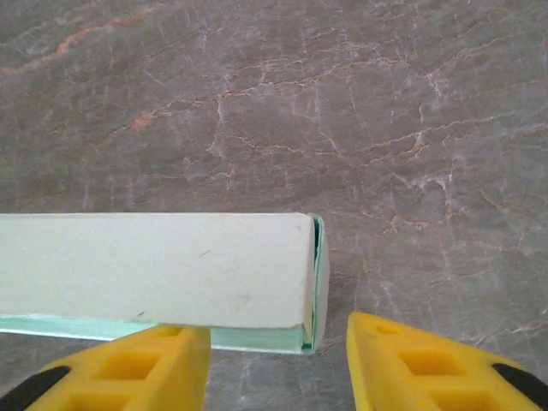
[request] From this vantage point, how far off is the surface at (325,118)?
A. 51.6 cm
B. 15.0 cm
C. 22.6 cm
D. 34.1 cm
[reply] C.
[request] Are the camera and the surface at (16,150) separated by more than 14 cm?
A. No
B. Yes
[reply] B.
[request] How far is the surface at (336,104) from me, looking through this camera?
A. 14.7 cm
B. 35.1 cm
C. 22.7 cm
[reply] C.
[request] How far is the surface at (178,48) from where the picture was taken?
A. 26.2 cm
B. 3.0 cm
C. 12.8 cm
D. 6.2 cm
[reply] A.
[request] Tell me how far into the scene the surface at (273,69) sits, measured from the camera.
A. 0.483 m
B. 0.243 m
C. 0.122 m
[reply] B.
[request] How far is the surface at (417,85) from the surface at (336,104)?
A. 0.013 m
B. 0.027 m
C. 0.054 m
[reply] C.
